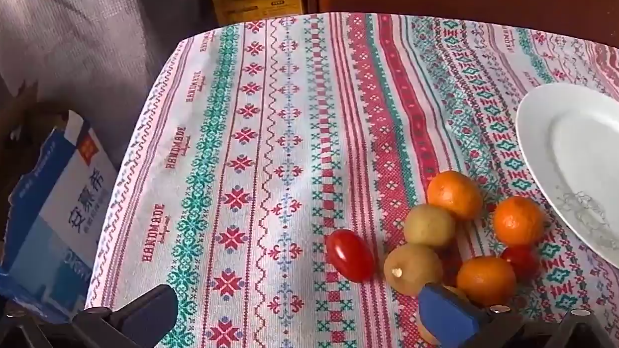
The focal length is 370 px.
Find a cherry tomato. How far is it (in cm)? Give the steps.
Pixel: (349, 255)
Endpoints: (330, 233), (372, 278)
Apparent size = √((372 - 330)² + (278 - 233)²) = 62 px
Physical size ≈ 3.2 cm
Depth = focal length · physical size / apparent size = 370 · 3.2 / 62 = 19.1 cm
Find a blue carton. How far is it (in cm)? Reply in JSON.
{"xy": [49, 213], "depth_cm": 37.0}
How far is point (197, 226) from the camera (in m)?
0.22
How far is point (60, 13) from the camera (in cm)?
35.5
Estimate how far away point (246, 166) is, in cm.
24.3
